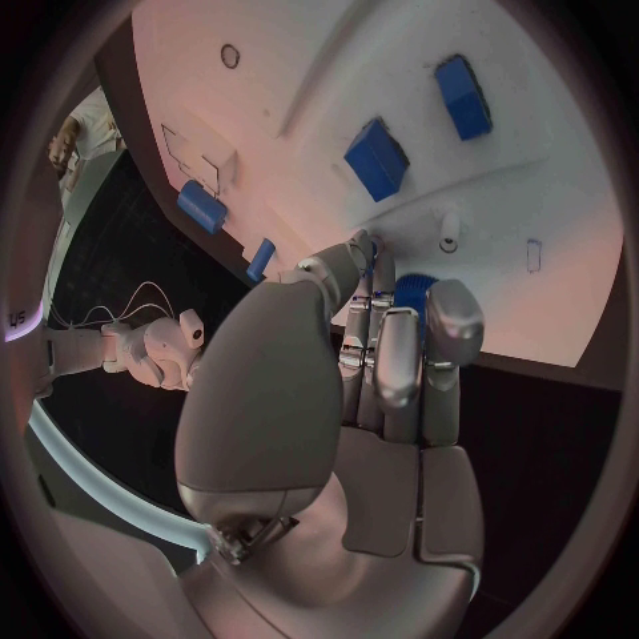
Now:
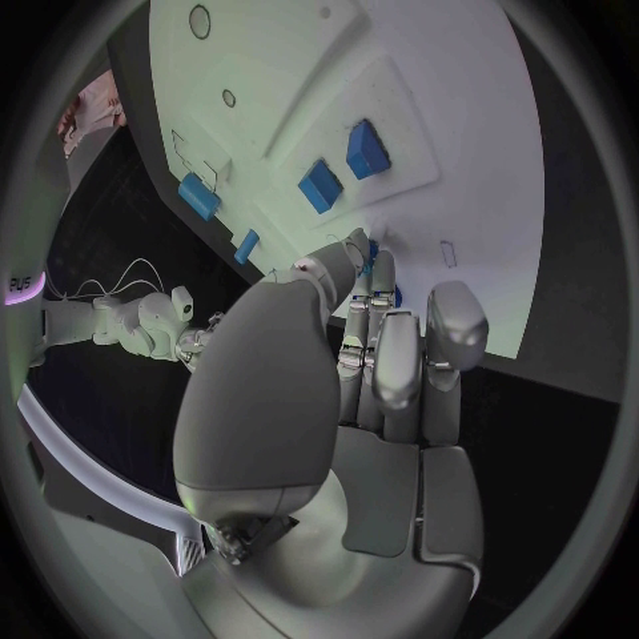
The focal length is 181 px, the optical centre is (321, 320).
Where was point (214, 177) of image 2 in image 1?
[216, 175]
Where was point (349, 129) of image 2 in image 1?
[431, 69]
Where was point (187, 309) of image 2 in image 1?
[196, 335]
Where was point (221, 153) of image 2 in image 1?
[223, 145]
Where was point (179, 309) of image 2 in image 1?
[188, 335]
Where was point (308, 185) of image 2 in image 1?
[366, 157]
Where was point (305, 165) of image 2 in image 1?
[348, 133]
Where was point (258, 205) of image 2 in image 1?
[274, 207]
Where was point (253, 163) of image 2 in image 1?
[265, 148]
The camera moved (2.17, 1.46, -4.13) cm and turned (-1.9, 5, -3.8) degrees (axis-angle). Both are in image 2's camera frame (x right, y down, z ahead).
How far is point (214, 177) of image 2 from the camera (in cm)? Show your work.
Match in image 1: (216, 175)
Lens distortion: too large to triangulate
Depth ~ 14.1 cm
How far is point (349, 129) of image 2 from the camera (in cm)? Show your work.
Match in image 1: (431, 69)
Lens distortion: too large to triangulate
Depth ~ 7.0 cm
